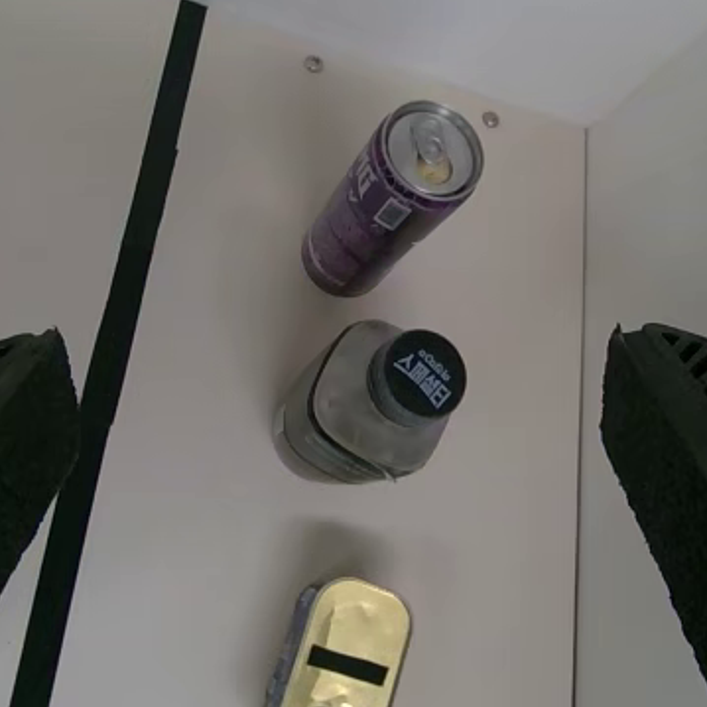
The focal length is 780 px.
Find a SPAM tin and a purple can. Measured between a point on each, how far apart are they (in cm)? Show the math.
SPAM tin: at (333, 676), depth ≈ 38.9 cm
Purple can: at (388, 195), depth ≈ 37.7 cm
Gap across the image ≈ 24.2 cm
Depth gap = 38.9 - 37.7 = 1.2 cm
Distance = sqrt(gap across the image^2 + depth gap^2) = sqrt(24.2^2 + 1.2^2) = 24.2 cm
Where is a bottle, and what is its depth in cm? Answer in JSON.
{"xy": [365, 402], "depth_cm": 33.8}
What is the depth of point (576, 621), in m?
0.491
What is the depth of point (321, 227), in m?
0.458
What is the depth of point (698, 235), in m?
0.465
